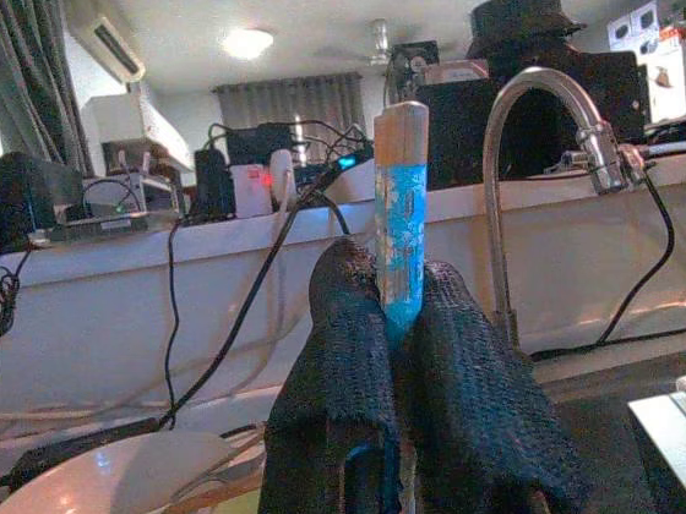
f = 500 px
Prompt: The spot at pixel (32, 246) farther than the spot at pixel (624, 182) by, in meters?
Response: 0.144 meters

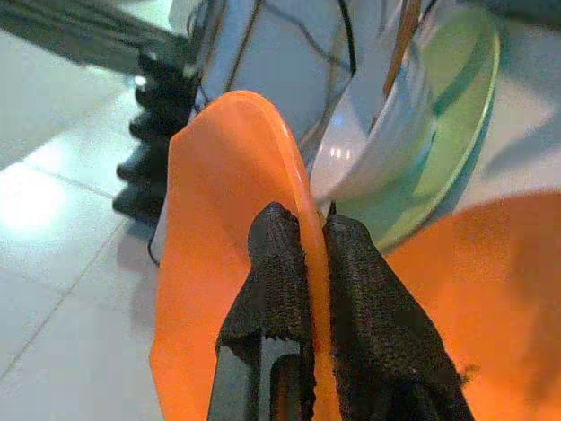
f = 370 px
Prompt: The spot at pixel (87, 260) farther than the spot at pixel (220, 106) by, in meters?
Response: 0.568 meters

